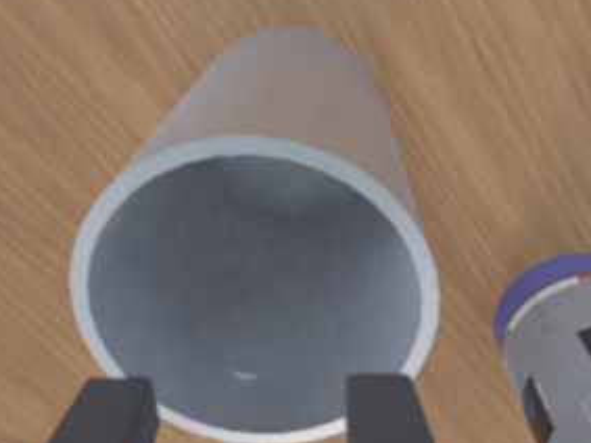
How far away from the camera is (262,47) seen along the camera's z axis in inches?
6.55

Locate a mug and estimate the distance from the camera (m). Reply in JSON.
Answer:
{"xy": [259, 247], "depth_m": 0.198}

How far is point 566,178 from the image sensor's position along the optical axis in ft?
0.700

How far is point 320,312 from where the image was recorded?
16.0 cm

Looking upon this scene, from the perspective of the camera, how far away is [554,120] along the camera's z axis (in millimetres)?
205

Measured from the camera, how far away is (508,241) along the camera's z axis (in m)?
0.225

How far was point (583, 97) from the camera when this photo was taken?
0.201m
